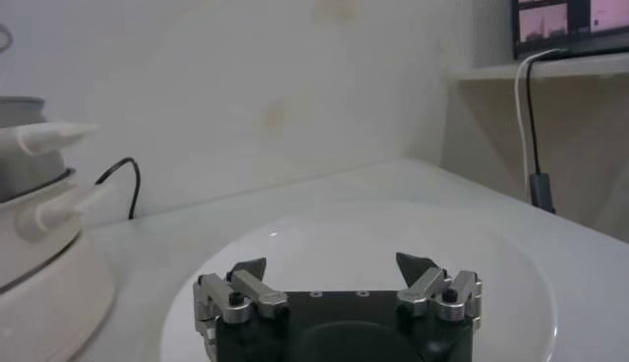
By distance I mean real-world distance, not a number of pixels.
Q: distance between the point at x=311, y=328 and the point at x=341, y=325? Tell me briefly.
Somewhere around 1.3cm.

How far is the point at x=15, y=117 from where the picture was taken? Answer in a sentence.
The point at x=15, y=117 sits about 25.5cm away.

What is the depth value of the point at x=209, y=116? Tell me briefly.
Depth: 60.3cm.

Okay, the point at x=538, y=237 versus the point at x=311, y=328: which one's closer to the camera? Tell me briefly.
The point at x=311, y=328, it seems.

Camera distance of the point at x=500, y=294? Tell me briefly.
Maybe 25.5cm.

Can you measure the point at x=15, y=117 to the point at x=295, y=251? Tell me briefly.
Close to 27.9cm.

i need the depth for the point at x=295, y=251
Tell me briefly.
Estimated at 37.7cm.

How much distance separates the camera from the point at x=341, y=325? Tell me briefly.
Maybe 13.9cm.

